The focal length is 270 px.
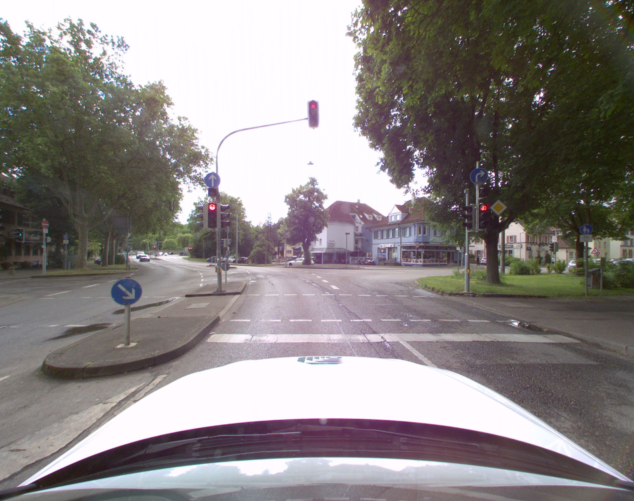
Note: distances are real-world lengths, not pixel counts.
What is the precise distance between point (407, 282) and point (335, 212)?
4476 centimetres

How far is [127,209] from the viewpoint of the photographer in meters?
31.4

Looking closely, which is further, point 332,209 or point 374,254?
point 332,209

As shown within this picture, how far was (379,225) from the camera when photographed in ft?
171

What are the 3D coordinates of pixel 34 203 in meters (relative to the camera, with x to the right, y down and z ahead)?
(-24.53, -4.06, 23.67)

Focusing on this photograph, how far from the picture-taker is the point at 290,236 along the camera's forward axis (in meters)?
37.8

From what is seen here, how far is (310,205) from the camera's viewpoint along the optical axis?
36.9 meters

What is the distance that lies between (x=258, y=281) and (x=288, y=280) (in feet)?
5.70

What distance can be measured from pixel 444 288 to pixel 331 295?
4992 mm

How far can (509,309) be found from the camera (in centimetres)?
763

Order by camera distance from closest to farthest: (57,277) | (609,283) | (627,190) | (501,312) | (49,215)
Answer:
1. (501,312)
2. (609,283)
3. (627,190)
4. (57,277)
5. (49,215)

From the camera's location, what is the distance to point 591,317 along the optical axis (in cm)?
680

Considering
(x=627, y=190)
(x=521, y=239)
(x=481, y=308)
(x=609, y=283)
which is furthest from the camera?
(x=521, y=239)

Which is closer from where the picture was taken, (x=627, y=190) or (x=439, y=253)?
(x=627, y=190)

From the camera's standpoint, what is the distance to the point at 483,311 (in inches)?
299

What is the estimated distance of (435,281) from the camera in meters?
15.4

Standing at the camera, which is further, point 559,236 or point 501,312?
point 559,236

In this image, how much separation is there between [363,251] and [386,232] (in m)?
11.0

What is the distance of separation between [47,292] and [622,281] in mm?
28057

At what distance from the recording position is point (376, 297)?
9.67 meters

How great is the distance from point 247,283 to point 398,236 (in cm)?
3865

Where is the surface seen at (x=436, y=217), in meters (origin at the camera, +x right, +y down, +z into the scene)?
(6.33, -1.74, 14.45)

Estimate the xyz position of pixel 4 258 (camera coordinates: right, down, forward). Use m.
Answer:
(-30.54, 0.77, 26.53)
